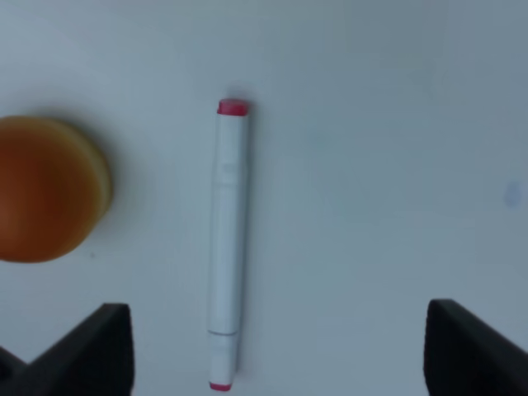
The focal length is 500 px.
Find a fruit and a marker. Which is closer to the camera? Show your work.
Fruit: pixel (46, 187), depth: about 20.3 cm
Marker: pixel (227, 248), depth: about 24.1 cm
Compare the depths: 20.3 < 24.1
Closer: fruit
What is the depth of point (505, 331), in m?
0.25
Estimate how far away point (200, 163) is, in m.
0.24
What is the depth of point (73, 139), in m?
0.23
